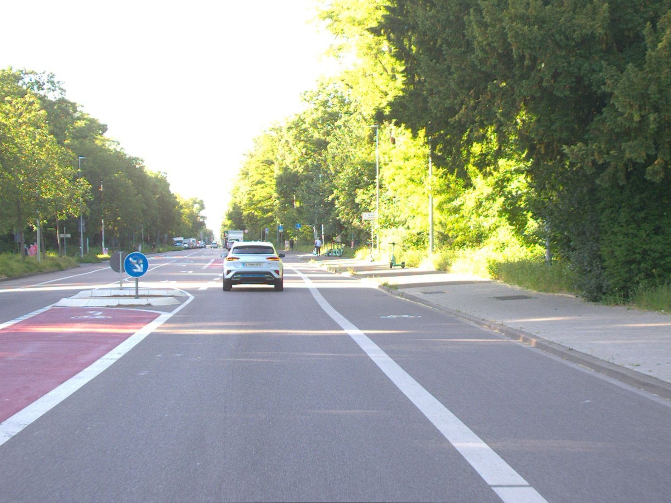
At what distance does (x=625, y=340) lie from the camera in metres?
19.4

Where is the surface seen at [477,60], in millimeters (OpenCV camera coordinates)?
(2564, -3449, 26046)

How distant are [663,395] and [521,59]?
12.4m

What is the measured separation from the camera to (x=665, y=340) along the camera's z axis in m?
19.0

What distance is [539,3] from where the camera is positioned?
84.2 feet

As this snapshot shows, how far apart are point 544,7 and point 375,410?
1472 centimetres

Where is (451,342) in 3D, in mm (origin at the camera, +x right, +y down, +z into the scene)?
(1648, 1293, 20543)

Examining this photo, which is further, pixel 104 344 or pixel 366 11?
pixel 366 11

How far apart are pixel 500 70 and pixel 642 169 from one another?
3839 mm

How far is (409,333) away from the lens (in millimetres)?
22309

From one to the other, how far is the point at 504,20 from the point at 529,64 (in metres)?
0.96

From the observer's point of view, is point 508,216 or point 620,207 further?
point 508,216

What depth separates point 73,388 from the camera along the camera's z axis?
47.6ft

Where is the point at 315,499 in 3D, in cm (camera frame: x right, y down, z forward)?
(-12, 142, 831)

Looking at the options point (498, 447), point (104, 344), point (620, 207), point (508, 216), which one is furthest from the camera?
point (508, 216)

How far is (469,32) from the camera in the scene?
85.6ft

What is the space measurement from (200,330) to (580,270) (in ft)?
44.5

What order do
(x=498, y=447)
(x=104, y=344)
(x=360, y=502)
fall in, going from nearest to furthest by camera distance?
(x=360, y=502) → (x=498, y=447) → (x=104, y=344)

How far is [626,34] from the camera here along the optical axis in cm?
2513

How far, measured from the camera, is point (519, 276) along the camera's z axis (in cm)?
4136

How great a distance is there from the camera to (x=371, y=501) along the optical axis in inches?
325

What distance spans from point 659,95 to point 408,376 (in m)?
9.76
